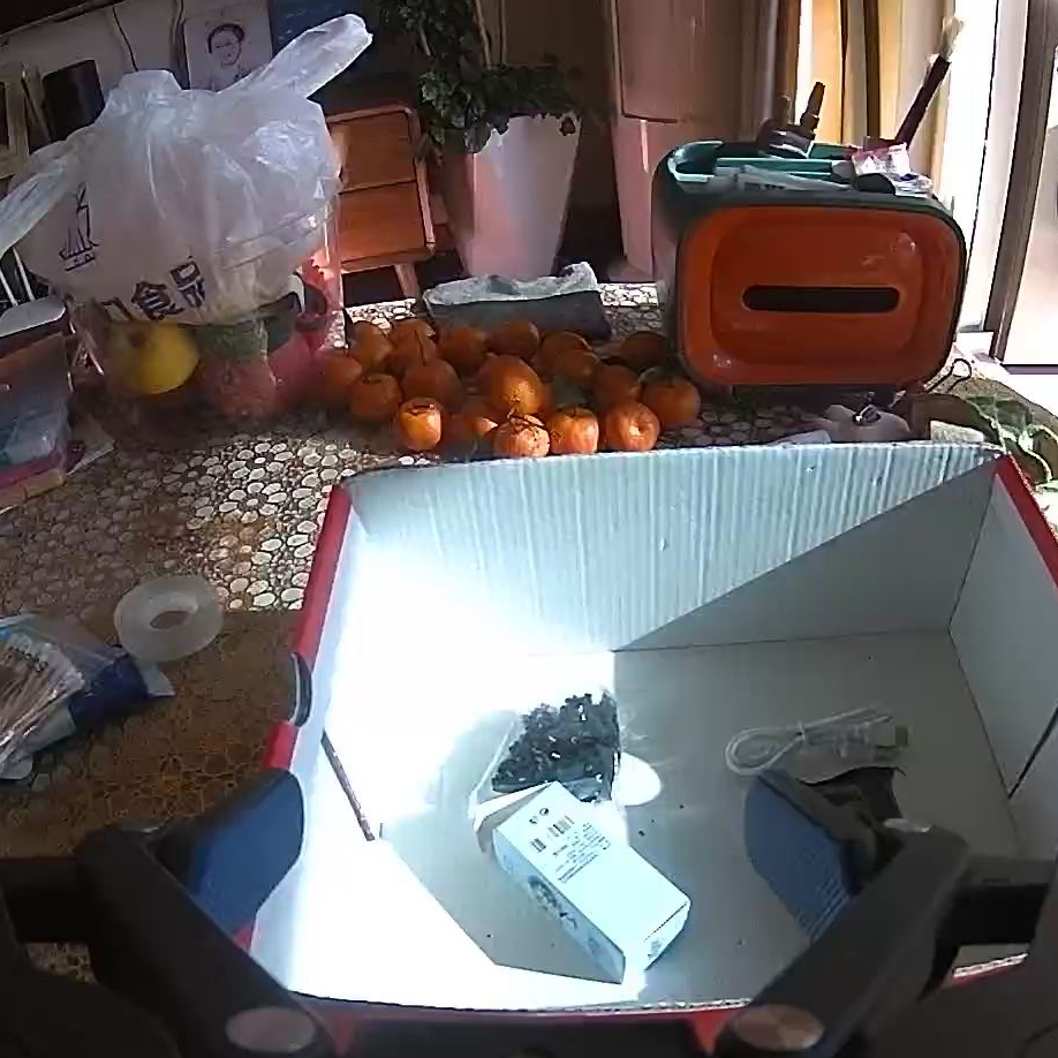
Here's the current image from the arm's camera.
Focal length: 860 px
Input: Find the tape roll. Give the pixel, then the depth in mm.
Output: [169, 614], 431 mm
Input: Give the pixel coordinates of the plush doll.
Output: Not in frame
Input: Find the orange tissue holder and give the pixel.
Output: [813, 292]
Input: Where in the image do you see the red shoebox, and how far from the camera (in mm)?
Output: [314, 626], 278 mm
